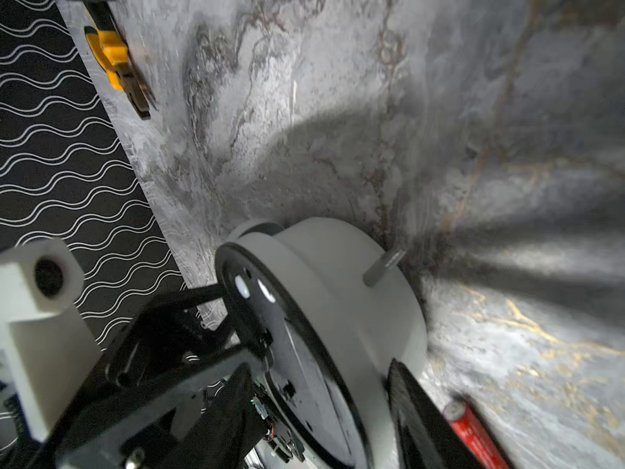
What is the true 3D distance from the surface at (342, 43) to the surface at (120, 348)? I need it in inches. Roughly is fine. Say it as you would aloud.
Seven inches
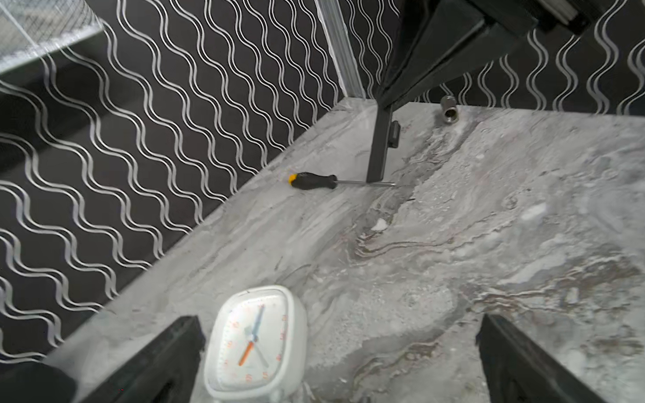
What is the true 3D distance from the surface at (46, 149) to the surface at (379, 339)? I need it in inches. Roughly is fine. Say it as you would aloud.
Nineteen inches
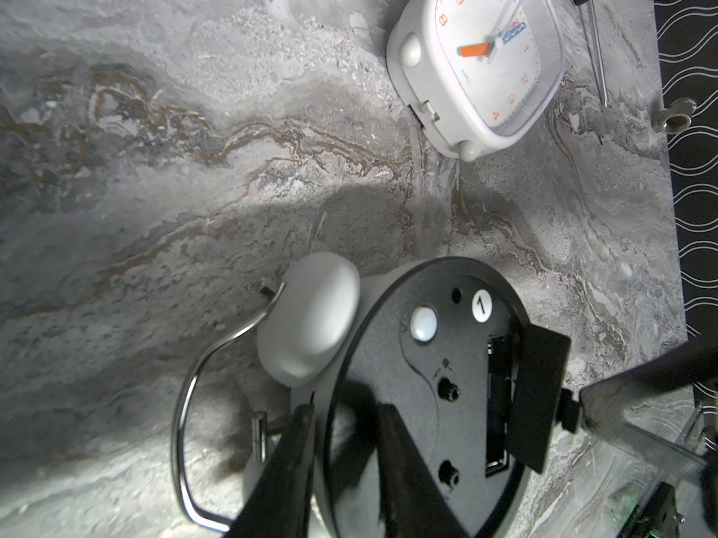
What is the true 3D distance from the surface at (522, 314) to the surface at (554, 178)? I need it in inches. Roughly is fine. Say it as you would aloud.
Six inches
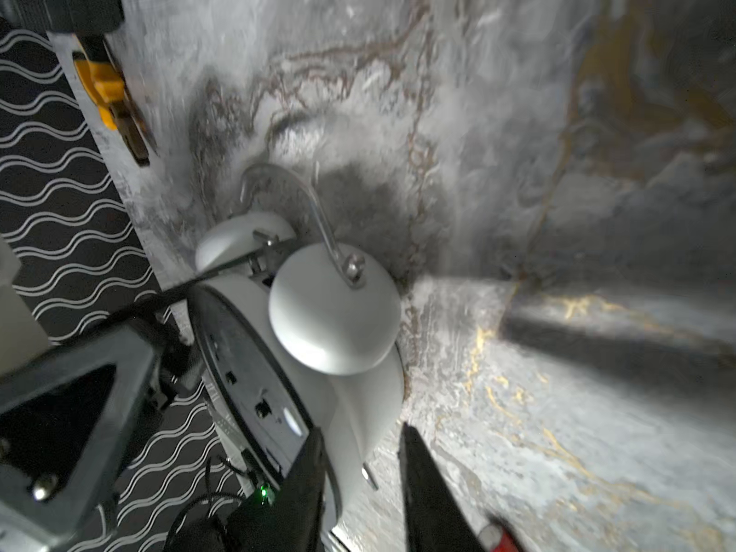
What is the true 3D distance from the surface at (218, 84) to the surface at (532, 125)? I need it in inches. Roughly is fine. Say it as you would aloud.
Six inches
